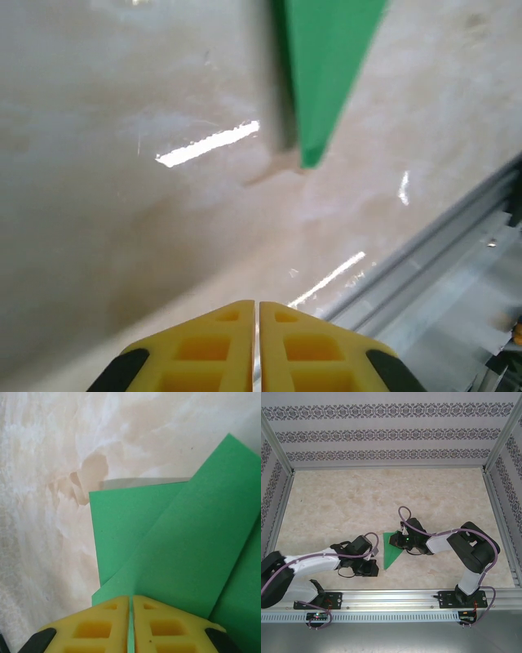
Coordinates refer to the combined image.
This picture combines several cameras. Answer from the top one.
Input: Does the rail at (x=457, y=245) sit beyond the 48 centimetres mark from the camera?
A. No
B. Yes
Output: A
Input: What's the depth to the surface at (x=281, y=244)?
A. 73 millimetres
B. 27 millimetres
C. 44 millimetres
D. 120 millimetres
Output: D
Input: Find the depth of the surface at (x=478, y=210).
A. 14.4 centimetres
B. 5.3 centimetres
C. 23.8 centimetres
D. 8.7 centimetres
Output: C
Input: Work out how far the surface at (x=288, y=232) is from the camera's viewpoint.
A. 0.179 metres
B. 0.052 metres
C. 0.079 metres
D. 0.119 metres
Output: D
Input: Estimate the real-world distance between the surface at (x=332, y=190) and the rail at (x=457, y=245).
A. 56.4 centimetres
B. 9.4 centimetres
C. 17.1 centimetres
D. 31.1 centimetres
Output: C
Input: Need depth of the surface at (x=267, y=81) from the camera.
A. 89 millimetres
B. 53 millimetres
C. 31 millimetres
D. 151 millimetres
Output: A
